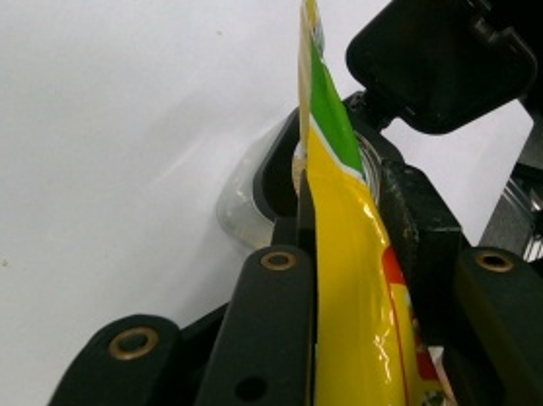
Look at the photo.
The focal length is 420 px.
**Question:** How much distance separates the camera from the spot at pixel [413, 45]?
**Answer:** around 19.0 cm

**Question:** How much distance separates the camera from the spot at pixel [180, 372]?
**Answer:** around 6.6 cm

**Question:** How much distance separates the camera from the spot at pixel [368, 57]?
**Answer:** around 20.6 cm

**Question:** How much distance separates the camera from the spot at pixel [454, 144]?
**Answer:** around 36.5 cm

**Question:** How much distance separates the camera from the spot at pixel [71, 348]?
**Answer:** around 22.9 cm

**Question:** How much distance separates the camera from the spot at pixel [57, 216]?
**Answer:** around 23.6 cm

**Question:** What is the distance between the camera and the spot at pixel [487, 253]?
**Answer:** around 7.4 cm

